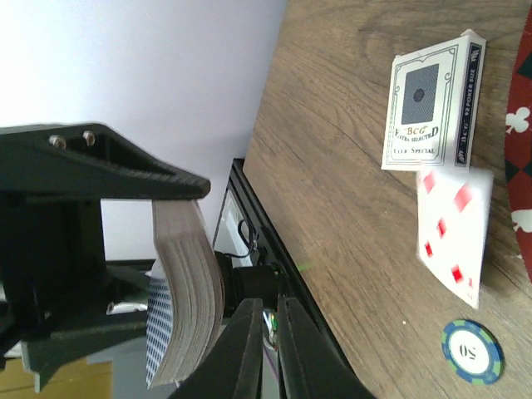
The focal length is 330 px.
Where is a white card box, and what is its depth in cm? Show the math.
Position in the image: (435, 83)
Edges: (427, 166), (440, 44)
Size in pixels = √((440 − 427)² + (166 − 44)²) = 123 px
Physical size ≈ 8.5 cm
Distance = focal length × physical size ÷ size in pixels = 330 × 8.5 ÷ 123 = 22.8 cm
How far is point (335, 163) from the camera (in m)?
0.361
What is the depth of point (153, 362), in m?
0.116
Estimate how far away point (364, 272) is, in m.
0.313
